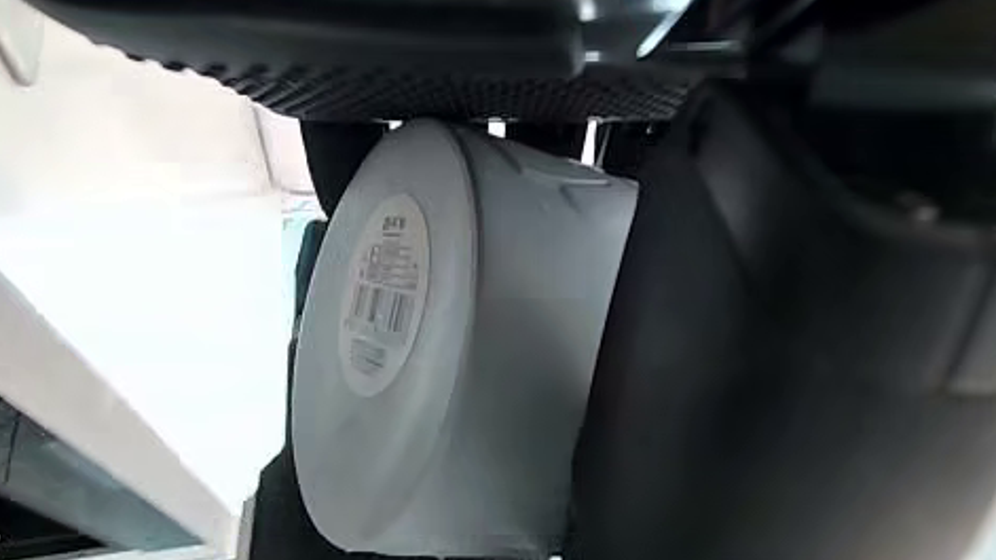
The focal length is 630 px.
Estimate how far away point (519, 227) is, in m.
0.074
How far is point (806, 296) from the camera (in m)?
0.046
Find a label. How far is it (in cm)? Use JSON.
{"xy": [396, 326], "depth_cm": 7.7}
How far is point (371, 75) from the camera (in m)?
0.066
